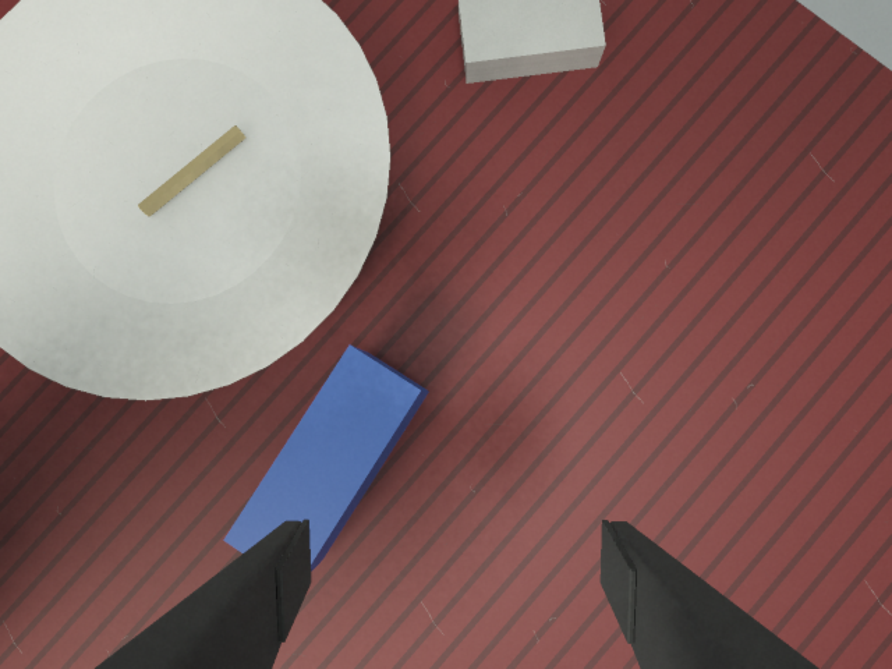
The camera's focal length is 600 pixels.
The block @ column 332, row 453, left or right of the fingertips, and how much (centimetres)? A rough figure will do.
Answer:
left: 5 centimetres
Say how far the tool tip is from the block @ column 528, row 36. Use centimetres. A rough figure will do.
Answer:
26 centimetres
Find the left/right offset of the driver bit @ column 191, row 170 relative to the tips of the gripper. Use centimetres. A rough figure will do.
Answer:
left: 14 centimetres
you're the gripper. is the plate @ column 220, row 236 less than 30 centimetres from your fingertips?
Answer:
yes
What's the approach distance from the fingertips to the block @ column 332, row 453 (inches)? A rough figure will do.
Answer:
4 inches
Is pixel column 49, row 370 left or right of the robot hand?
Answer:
left
